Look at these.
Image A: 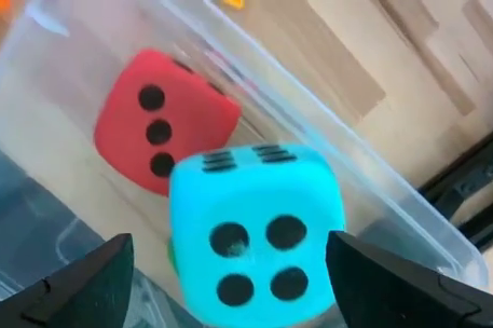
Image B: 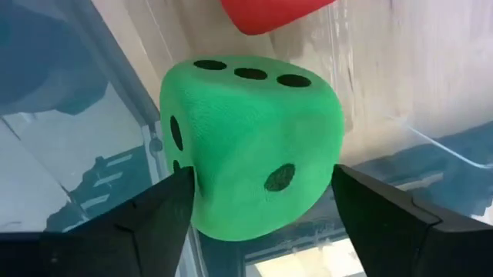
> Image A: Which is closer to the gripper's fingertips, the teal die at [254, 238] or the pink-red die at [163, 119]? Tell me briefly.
It's the teal die that's closer.
